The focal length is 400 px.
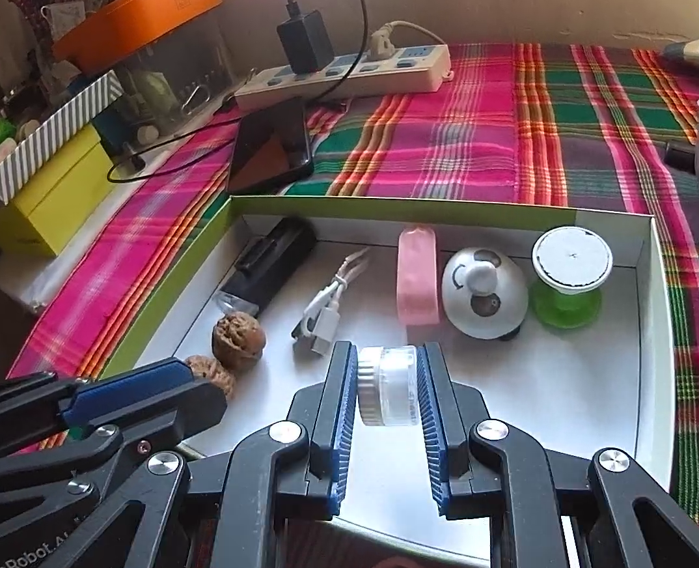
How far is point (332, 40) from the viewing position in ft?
1.635

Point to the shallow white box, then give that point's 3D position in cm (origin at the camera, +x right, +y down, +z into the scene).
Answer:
(656,338), at (11.5, 2.3, 11.9)

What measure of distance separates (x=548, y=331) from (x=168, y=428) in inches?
6.13

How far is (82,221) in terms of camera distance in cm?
41.1

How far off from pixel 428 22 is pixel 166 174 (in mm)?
376

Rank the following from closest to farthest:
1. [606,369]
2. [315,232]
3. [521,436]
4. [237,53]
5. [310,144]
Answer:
[521,436] → [606,369] → [315,232] → [310,144] → [237,53]

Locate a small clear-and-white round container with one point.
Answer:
(386, 383)

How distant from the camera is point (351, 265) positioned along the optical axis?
21.3 cm

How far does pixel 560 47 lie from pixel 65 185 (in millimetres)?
603

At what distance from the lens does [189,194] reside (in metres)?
0.349

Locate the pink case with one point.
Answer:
(418,283)

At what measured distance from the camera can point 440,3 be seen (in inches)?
16.06

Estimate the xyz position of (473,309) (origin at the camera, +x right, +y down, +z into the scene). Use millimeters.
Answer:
(51, 11, 162)

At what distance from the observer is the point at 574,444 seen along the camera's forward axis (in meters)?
0.128

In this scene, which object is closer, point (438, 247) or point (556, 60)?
point (438, 247)

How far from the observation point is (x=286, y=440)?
3.16 inches

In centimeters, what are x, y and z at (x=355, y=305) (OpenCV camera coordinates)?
(0.3, 1.1, 20.5)

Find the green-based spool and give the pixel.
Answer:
(571, 273)

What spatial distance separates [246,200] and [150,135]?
1.253ft

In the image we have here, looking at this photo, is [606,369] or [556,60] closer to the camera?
[606,369]

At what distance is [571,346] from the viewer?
0.500ft
